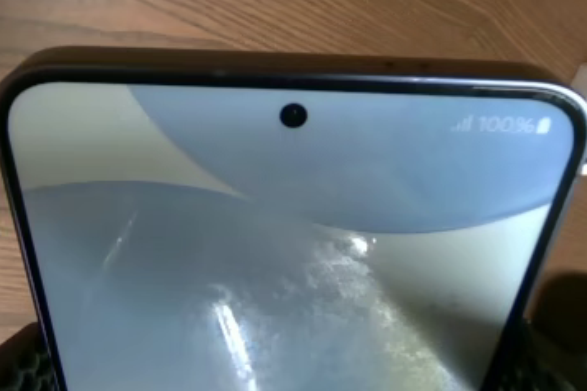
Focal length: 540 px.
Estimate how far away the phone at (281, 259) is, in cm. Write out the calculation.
True size ≈ 7.2 cm
Opposite edges: (24, 252), (539, 267)
Size in the image = √((539 − 24)² + (267 − 252)²) = 515 px
Depth = focal length × true size / size in the image = 540 × 7.2 / 515 = 7.5 cm
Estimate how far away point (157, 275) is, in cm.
7.5
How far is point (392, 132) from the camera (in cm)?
6.4
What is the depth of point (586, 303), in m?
0.234
